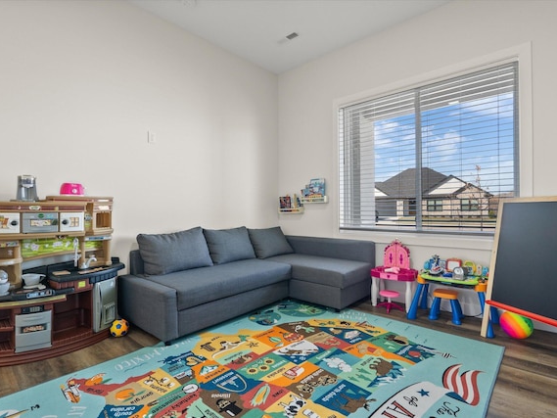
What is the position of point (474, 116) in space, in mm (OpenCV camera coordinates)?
(1832, -862, 2886)

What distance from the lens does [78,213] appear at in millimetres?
2322

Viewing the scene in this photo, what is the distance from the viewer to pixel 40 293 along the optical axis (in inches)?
81.4

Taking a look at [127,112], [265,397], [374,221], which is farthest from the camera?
[374,221]

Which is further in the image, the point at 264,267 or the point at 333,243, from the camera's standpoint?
the point at 333,243

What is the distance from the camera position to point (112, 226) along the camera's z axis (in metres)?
2.76

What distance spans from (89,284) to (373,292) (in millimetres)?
2576

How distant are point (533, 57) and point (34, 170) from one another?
4.10m

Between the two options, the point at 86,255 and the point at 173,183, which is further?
the point at 173,183

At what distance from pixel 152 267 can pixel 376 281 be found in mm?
2209

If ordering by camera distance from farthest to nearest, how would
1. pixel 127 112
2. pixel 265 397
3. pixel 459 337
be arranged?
pixel 127 112 → pixel 459 337 → pixel 265 397

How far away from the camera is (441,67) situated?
3028 millimetres

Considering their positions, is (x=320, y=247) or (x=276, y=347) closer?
(x=276, y=347)

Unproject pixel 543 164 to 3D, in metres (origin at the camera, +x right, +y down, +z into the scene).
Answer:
(2.16, -0.36, 2.51)

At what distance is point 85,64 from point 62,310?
6.75ft

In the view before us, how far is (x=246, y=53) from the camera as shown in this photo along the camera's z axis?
12.8 ft

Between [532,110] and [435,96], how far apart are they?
0.83 meters

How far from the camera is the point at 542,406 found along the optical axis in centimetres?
157

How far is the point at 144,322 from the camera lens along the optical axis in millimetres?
2424

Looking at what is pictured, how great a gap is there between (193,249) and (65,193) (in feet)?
3.87

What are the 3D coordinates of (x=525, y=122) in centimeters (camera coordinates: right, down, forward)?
(206, -72, 257)

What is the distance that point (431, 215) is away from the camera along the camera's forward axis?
3.16 metres

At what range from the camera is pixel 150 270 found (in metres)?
2.77
